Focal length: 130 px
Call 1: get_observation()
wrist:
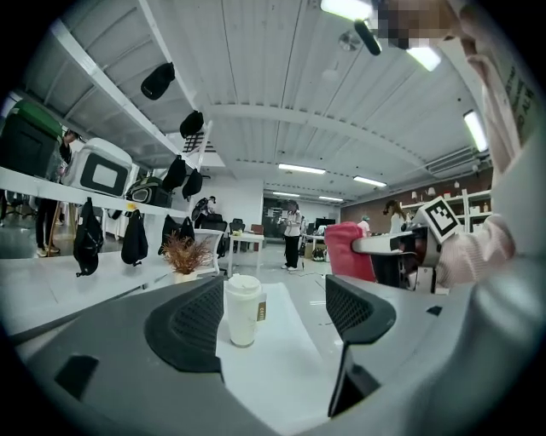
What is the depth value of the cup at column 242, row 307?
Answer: Approximately 0.256 m
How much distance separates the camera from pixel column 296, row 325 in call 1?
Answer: Approximately 0.377 m
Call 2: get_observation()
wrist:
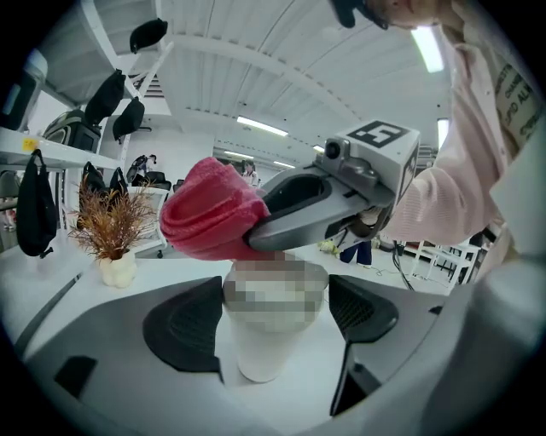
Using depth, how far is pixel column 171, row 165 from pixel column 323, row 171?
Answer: Approximately 4.739 m
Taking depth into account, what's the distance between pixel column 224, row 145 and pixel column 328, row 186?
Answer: Approximately 5.505 m
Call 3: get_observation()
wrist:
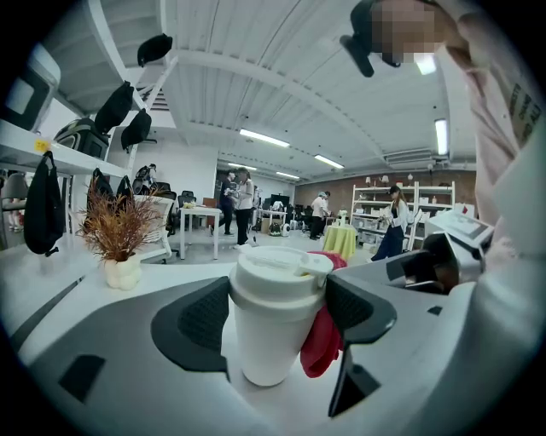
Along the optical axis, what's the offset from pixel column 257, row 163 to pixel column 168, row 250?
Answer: Approximately -4.234 m
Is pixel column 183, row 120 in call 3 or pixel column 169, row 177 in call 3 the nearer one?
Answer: Pixel column 183, row 120 in call 3
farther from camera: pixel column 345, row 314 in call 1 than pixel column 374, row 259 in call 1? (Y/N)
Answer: N
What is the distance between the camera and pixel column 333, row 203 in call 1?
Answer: Approximately 5.671 m
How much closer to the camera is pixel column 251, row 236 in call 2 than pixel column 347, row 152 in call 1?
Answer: 2.615 m
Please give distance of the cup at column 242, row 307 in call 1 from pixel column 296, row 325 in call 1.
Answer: Approximately 0.265 m
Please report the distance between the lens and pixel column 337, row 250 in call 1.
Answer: Approximately 0.216 m
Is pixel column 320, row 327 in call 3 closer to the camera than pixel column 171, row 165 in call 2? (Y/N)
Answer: Y
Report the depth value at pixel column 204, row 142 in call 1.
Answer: Approximately 1.073 m
